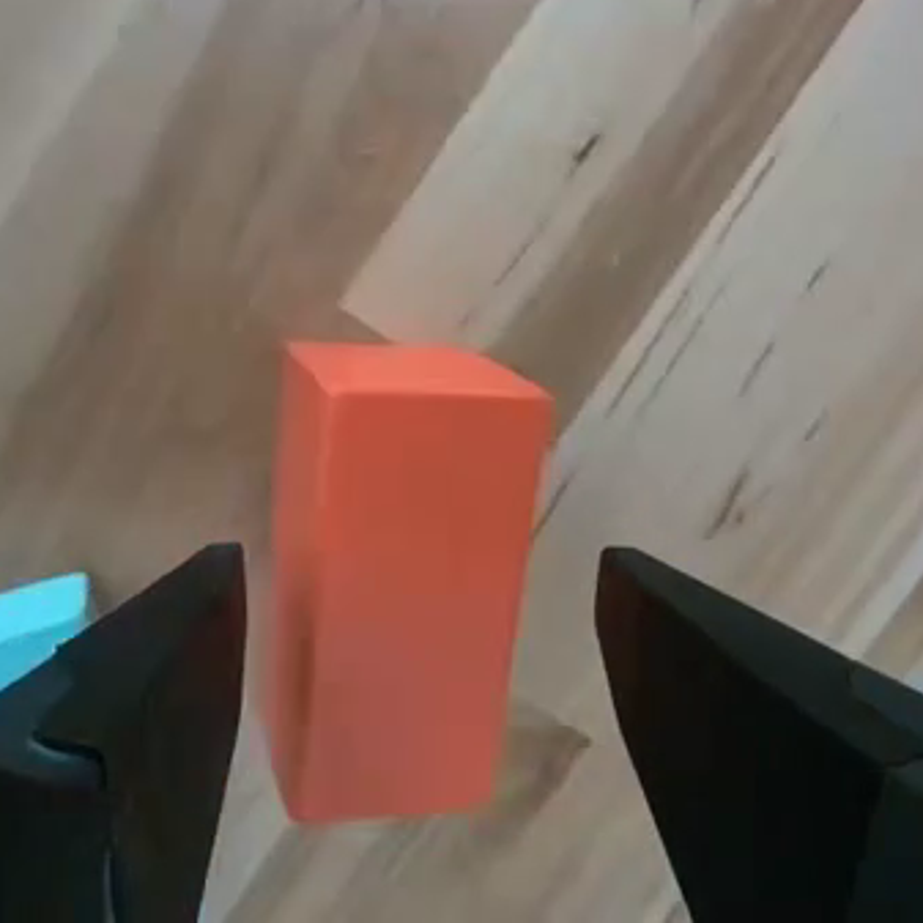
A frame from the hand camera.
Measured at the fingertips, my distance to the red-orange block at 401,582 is 10 mm.
